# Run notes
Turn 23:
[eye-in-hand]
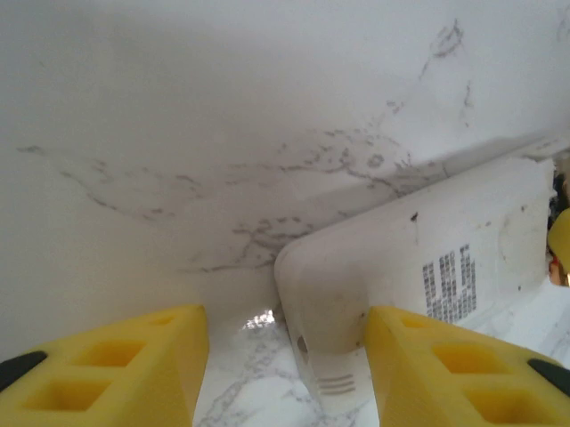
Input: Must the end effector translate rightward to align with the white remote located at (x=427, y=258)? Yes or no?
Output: yes
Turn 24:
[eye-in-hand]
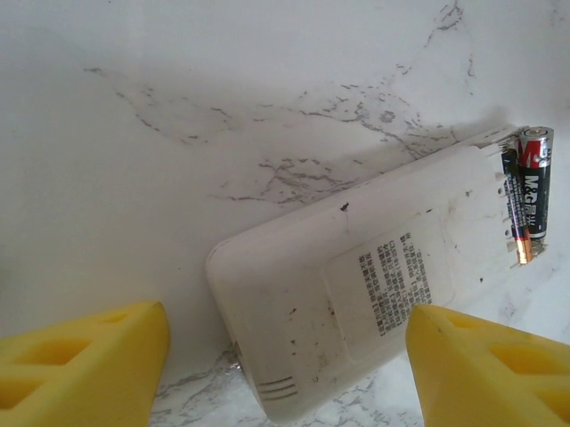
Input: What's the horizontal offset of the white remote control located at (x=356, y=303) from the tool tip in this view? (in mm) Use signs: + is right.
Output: 19
